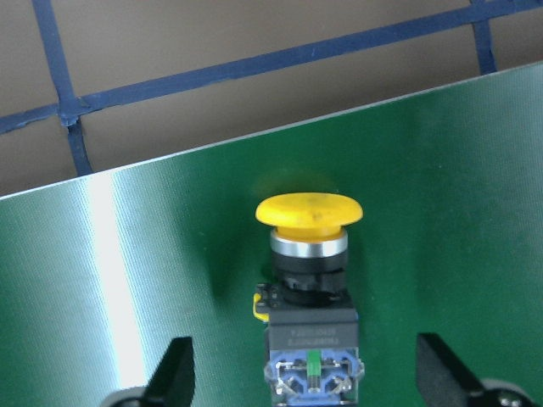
Query: what's the real distance the surface at x=168, y=268 to the surface at x=308, y=30
Measure in centimetres. Write numbers in words.
Result: fifteen centimetres
Query: farther from camera: the surface at x=308, y=30 or the surface at x=103, y=259?
Result: the surface at x=308, y=30
Query: Along the viewing direction, how far away is the surface at x=190, y=141 in centimetres? Write numbers in words.
Result: twenty-three centimetres
Query: Estimate the real-world distance between the surface at x=367, y=142 and the surface at x=454, y=224. Measure in centimetres. Write numbers in words.
Result: five centimetres
